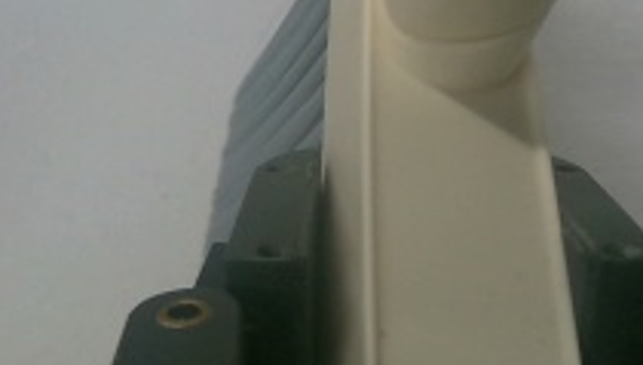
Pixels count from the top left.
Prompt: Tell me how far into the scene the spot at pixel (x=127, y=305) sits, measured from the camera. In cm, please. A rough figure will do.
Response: approximately 17 centimetres

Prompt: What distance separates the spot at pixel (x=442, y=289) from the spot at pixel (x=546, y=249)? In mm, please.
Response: approximately 14 millimetres

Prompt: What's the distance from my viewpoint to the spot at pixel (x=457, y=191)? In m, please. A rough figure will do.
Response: approximately 0.08 metres

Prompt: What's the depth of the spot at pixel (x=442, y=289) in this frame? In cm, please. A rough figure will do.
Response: approximately 8 centimetres

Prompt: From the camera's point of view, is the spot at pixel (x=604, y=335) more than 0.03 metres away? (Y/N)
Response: Y

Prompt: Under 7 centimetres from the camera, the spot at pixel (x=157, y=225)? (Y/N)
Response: N

